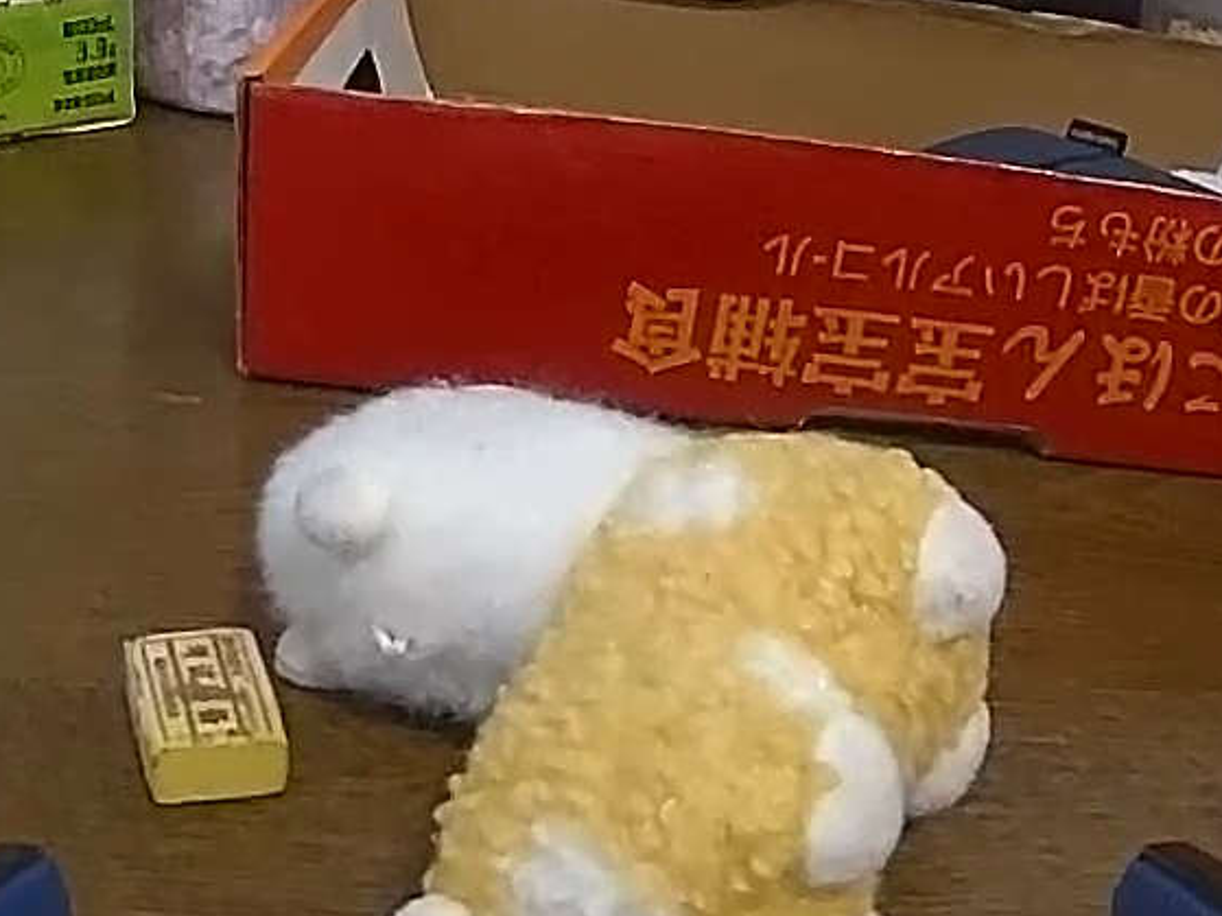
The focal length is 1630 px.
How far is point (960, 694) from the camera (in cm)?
22.3
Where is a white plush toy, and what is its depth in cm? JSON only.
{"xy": [440, 565], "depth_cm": 24.1}
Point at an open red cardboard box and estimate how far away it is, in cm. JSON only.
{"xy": [888, 324], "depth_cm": 36.3}
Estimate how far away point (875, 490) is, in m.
0.226
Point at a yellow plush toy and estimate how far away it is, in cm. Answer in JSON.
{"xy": [735, 750], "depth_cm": 18.5}
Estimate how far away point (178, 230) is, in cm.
46.4
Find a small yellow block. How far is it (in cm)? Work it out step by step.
Position in the image: (204, 744)
Edge pixels: (133, 726), (282, 706)
Size in the image = sqrt((282 - 133)**2 + (726 - 706)**2) = 150 px
True size ~ 2.3 cm
Depth = focal length * true size / size in the image = 1630 * 2.3 / 150 = 25.0 cm
